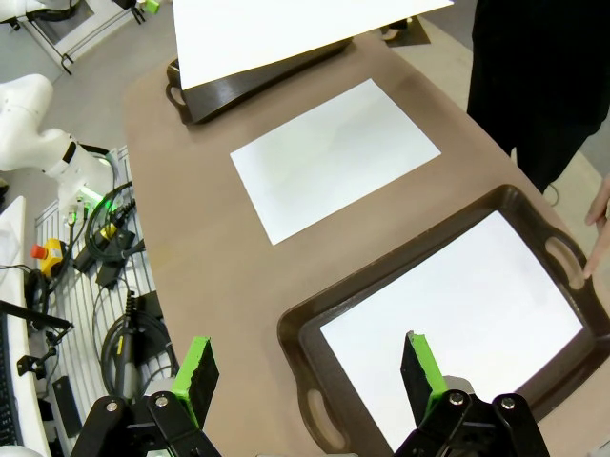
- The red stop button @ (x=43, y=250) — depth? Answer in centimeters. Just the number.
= 73.4
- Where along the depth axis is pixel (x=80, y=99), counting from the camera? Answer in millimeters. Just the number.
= 2724
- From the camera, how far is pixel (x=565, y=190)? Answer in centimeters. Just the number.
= 123.0
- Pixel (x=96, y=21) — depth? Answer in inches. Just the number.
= 120.5
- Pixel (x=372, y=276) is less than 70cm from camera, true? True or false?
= true
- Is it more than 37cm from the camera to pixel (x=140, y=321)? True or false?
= true
